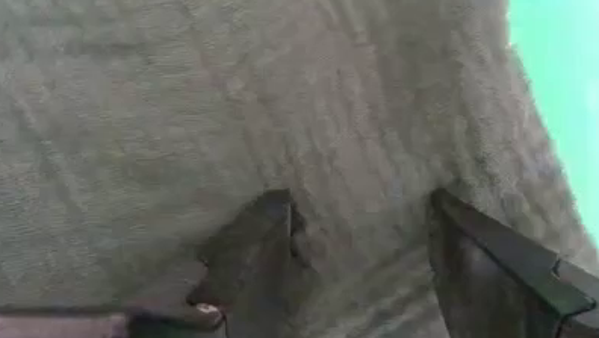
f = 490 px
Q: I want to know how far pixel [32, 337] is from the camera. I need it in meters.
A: 0.037 m.
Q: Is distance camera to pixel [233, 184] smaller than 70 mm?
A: No.
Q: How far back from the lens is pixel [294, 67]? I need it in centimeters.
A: 10.5 cm.
